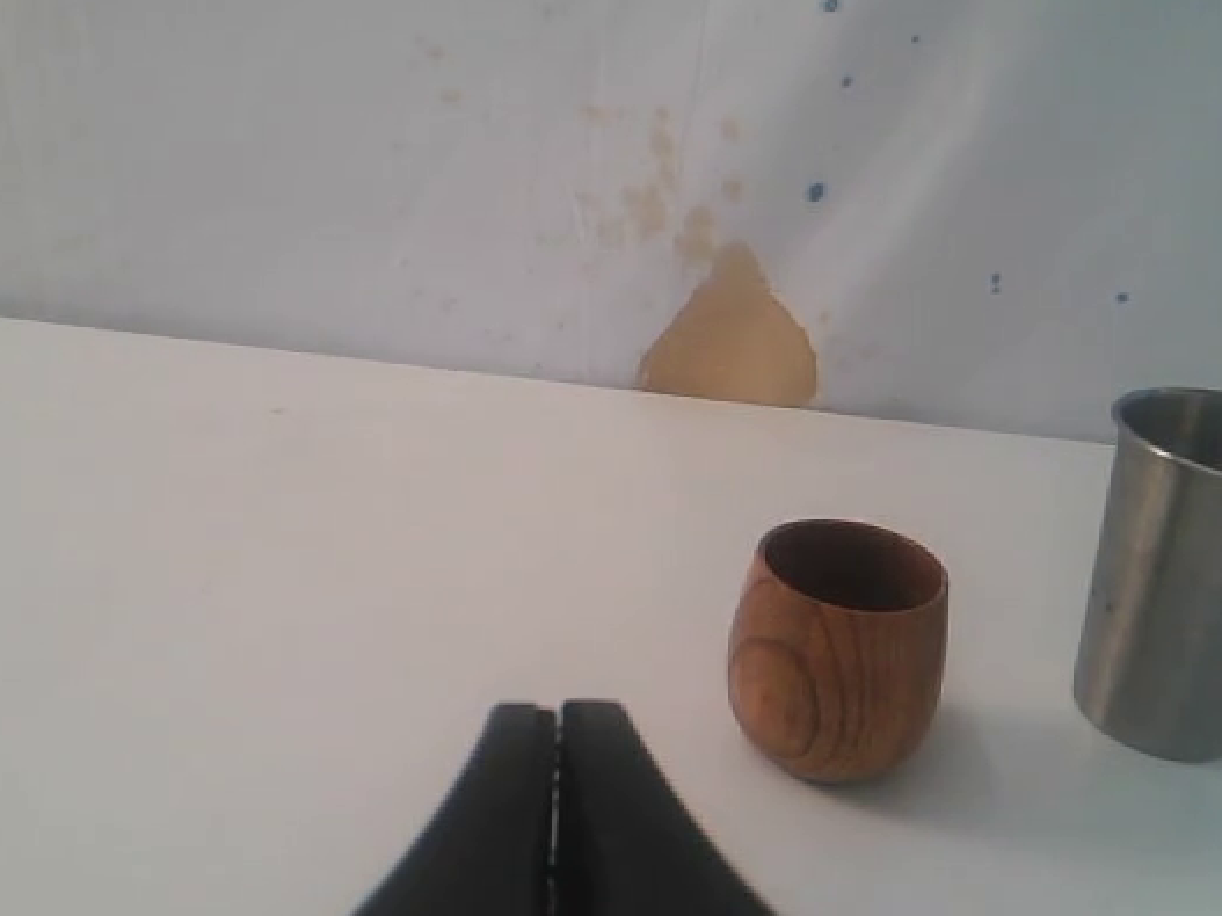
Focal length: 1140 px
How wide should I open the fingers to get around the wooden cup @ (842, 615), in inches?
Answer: 2.3
